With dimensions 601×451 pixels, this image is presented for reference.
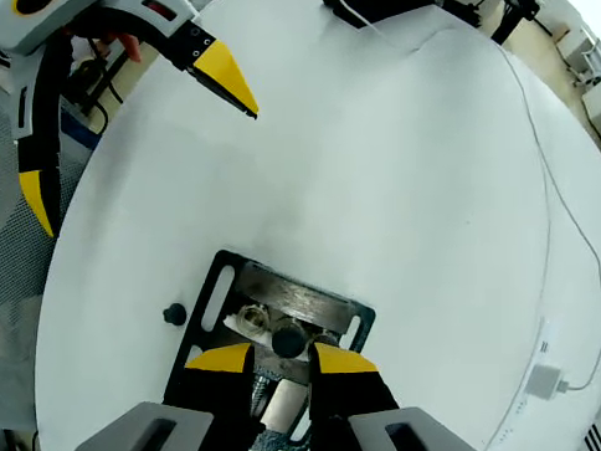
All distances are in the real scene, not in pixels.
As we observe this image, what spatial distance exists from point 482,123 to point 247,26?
0.313 meters

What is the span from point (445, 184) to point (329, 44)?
7.96 inches

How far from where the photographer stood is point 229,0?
0.265m

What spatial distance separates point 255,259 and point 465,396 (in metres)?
0.264

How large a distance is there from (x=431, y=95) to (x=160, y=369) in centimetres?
39.5

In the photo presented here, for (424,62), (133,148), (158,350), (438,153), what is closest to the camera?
(158,350)

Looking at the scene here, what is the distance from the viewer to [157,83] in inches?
9.08

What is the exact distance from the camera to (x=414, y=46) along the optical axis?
0.872 ft

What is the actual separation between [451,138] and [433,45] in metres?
0.162

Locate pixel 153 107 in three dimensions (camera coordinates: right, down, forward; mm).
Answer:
(-152, -125, 225)

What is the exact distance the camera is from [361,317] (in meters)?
0.197

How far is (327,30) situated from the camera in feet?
0.848

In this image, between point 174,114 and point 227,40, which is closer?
point 174,114

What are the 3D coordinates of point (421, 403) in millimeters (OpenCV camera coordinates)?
(121, 170, 191)

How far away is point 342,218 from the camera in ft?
0.711

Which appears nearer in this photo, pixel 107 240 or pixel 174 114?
pixel 107 240

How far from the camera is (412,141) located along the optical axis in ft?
0.774

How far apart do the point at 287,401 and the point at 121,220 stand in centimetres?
21.1

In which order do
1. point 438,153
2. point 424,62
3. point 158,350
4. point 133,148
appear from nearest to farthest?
1. point 158,350
2. point 133,148
3. point 438,153
4. point 424,62

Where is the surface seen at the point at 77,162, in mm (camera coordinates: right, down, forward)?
(-242, -69, 205)

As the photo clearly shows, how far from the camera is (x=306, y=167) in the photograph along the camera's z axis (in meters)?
0.222

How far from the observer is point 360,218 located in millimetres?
218
